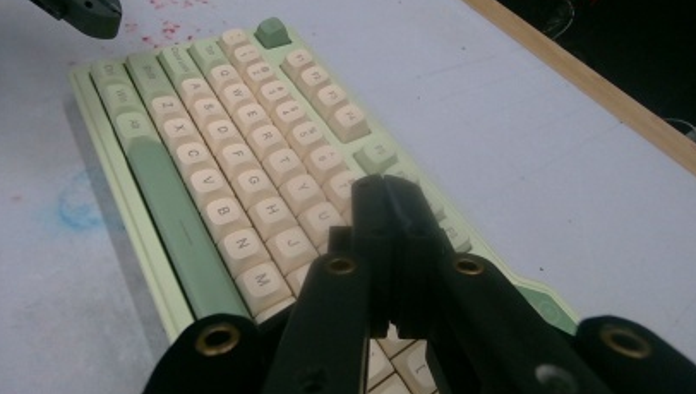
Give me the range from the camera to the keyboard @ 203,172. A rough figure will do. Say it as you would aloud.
eighteen centimetres
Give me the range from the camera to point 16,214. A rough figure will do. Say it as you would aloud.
eighteen centimetres
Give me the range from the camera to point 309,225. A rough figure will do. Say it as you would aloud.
seventeen centimetres
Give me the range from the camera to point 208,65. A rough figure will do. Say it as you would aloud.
twenty-three centimetres
